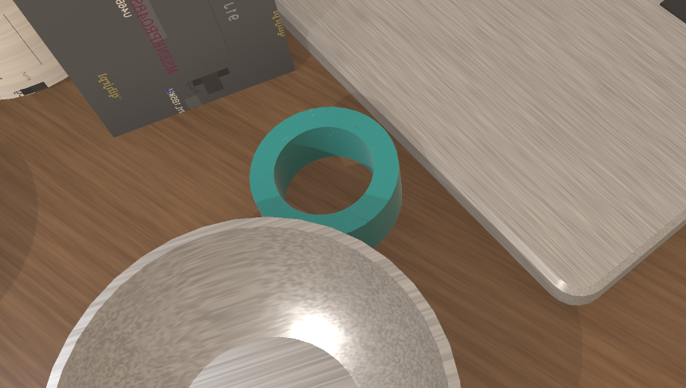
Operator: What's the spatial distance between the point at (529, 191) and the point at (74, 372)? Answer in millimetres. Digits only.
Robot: 143
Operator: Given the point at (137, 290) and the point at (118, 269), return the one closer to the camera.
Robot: point at (137, 290)
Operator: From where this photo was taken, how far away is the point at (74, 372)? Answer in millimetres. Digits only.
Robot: 207
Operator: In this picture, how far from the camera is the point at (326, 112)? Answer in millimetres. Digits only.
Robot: 250
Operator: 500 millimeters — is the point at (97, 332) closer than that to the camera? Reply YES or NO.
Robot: YES
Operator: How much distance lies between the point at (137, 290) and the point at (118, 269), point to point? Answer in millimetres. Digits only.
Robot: 40
